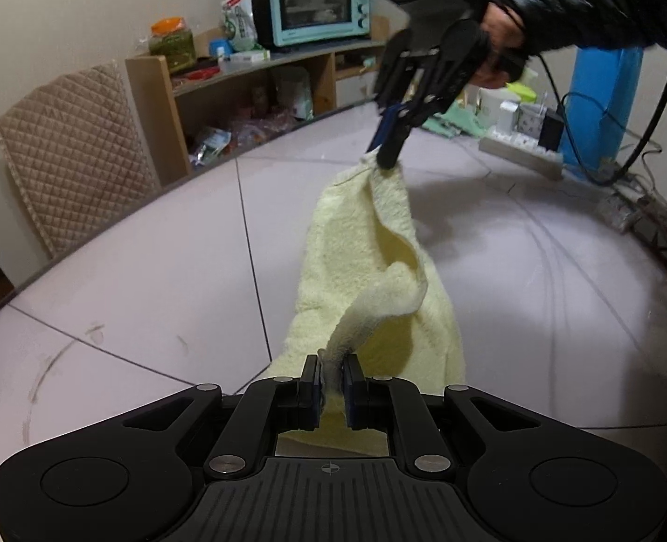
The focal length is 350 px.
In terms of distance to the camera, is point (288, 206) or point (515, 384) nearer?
point (515, 384)

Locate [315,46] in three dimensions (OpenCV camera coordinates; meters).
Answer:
(-0.058, -0.749, 0.994)

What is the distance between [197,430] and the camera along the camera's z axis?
0.232 ft

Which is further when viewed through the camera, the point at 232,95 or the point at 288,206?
the point at 232,95

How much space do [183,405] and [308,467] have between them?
0.041 metres

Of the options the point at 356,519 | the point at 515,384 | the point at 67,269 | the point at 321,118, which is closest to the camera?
the point at 356,519

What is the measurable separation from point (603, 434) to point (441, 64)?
12.99 inches

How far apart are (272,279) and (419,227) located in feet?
0.572

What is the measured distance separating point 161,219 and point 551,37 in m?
0.503

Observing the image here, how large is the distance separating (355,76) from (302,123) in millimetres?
677

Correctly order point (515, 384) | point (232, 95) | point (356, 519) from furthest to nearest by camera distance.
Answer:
point (232, 95)
point (515, 384)
point (356, 519)

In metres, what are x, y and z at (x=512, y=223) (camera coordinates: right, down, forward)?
(0.226, -0.061, 0.396)

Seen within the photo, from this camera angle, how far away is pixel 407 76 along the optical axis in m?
0.268

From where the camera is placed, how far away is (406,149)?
1.745 ft

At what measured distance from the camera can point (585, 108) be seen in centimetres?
40.5

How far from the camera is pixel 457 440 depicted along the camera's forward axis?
0.243ft

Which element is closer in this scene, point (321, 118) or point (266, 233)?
point (266, 233)

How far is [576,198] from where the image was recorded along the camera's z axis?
0.443 m

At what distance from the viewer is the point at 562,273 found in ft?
1.096

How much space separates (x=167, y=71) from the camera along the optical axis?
672 millimetres

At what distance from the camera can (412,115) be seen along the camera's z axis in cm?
24.4

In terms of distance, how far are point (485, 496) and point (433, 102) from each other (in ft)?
0.818

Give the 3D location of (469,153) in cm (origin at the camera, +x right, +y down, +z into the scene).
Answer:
(22.4, -19.4, 52.4)
